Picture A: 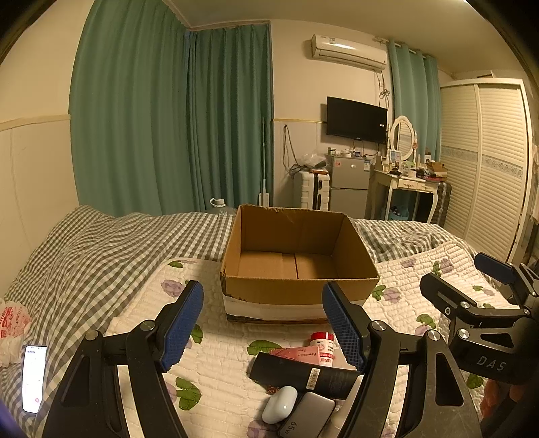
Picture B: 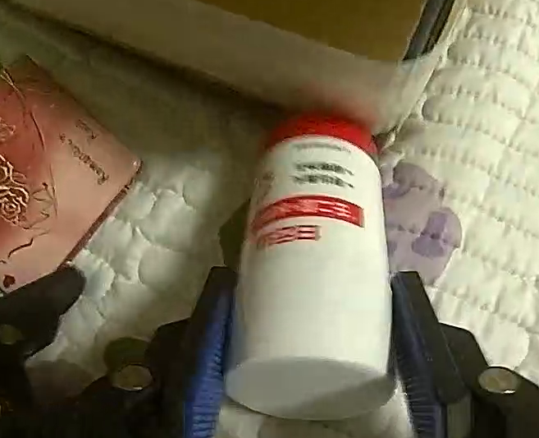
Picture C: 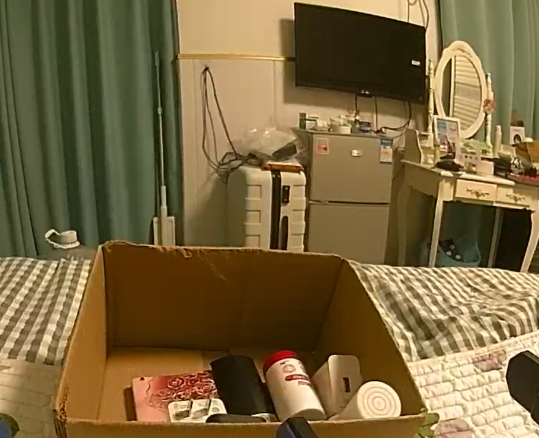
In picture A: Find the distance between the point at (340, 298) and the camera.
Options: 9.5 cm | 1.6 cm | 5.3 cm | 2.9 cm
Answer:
9.5 cm
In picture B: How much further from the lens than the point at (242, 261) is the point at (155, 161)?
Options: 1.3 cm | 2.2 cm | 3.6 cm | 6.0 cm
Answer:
3.6 cm
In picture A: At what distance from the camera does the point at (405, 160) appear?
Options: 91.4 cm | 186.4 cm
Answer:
186.4 cm
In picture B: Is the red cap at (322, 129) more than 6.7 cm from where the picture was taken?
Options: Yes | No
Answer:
Yes
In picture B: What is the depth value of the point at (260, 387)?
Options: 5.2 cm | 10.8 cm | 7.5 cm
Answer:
10.8 cm
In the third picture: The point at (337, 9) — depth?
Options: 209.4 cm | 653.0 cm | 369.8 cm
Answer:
209.4 cm
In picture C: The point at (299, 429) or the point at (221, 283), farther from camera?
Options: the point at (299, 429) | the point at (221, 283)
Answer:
the point at (221, 283)
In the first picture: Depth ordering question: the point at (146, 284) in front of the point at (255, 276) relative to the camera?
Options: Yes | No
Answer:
Yes
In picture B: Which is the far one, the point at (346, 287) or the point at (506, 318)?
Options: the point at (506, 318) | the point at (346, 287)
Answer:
the point at (506, 318)
